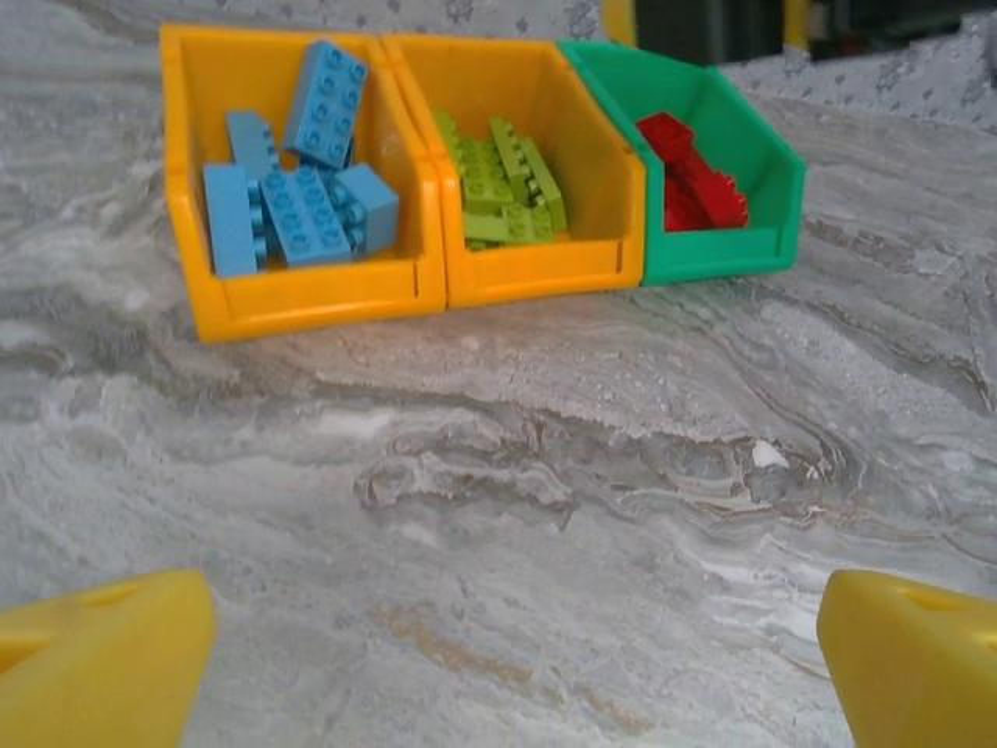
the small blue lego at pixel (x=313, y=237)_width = 0.030 meters
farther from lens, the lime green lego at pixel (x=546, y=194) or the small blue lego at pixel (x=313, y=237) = the lime green lego
